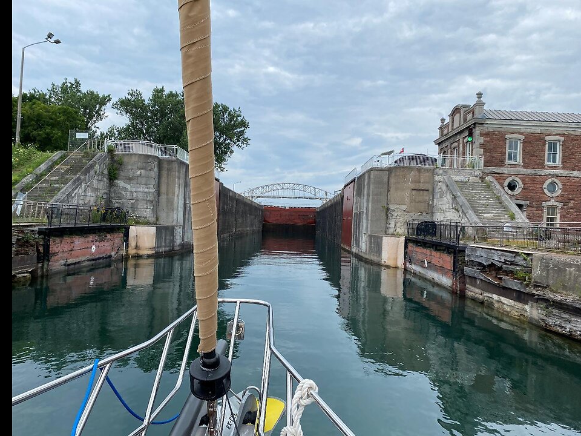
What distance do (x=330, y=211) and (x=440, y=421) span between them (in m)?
45.2

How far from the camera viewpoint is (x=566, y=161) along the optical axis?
82.0 feet

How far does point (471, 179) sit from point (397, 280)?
11048 millimetres

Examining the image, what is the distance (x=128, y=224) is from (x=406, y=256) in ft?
55.8

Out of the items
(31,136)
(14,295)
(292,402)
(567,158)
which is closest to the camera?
(292,402)

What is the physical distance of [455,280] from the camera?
14132mm

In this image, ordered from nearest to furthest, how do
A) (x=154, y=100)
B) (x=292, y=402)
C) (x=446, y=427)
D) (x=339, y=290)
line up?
(x=292, y=402), (x=446, y=427), (x=339, y=290), (x=154, y=100)

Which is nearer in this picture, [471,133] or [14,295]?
[14,295]

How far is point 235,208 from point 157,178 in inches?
815

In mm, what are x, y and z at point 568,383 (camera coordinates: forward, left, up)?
(6779, -5401, -3204)

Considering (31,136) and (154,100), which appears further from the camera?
(154,100)

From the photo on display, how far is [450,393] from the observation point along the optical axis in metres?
6.54

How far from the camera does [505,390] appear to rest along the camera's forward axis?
262 inches

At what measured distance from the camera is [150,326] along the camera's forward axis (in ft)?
31.8

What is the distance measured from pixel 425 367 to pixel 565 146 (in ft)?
83.7

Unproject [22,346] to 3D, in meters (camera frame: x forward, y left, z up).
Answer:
(7.92, 5.76, -2.77)

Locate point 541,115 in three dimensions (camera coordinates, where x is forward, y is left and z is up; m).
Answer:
(28.70, -20.57, 8.35)

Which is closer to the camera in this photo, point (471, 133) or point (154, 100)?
point (471, 133)

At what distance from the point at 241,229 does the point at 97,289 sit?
117 feet

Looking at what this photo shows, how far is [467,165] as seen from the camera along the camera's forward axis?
81.5 ft

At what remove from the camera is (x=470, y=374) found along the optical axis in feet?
24.1

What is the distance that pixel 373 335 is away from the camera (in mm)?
9786

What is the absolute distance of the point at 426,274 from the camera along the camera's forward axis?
57.9ft
